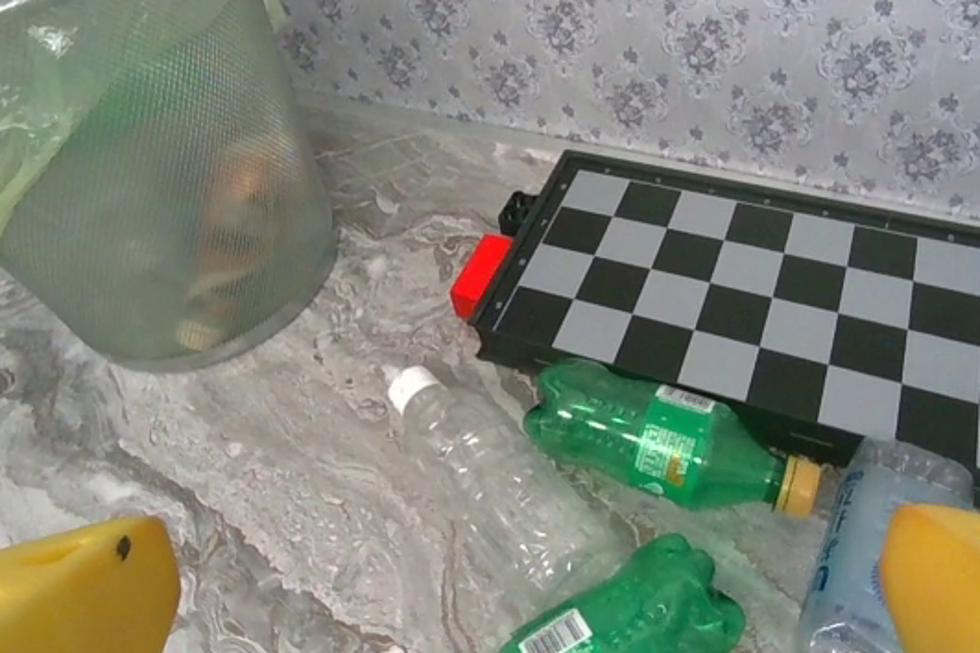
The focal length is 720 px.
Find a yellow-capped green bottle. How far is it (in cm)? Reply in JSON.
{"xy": [667, 441], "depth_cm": 38.0}
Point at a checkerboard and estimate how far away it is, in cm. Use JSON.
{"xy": [796, 294], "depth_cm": 45.5}
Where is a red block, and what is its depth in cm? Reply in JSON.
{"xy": [484, 275], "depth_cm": 50.8}
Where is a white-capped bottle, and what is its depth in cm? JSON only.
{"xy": [466, 460], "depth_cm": 38.4}
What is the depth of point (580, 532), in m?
0.356
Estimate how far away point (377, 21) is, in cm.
66.2
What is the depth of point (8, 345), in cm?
55.6
